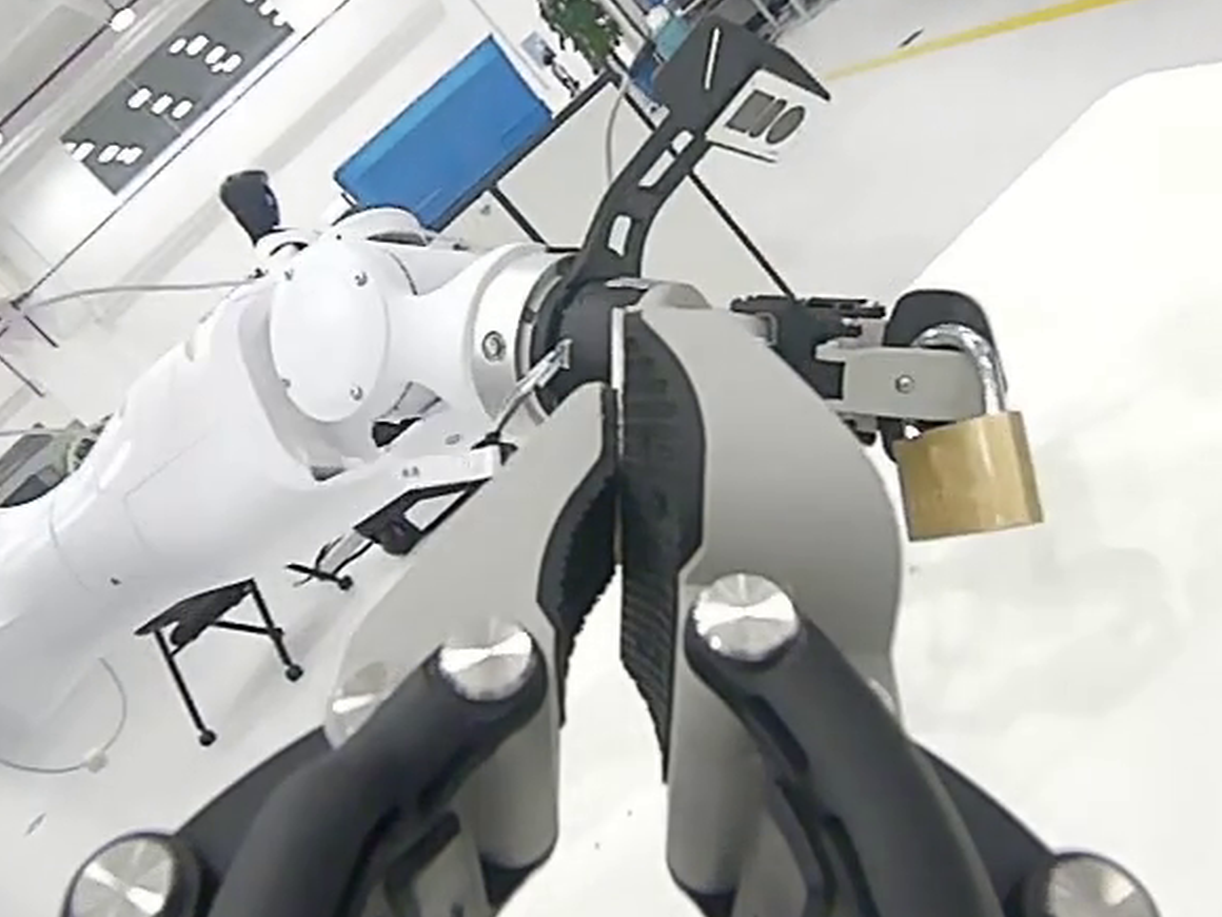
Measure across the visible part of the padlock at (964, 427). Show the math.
Real size ≈ 3.4 cm
Edge pixels: (900, 441), (1018, 417)
Size in pixels = √((1018 - 900)² + (441 - 417)²) = 120 px
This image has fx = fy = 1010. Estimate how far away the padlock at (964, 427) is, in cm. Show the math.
Distance = focal length · real size / size in pixels = 1010 · 3.4 / 120 = 28.6 cm
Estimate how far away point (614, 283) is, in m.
0.376
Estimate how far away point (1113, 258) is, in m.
0.486
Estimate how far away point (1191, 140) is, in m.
0.514
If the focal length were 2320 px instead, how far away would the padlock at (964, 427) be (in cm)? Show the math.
Distance = focal length · real size / size in pixels = 2320 · 3.4 / 120 = 65.7 cm
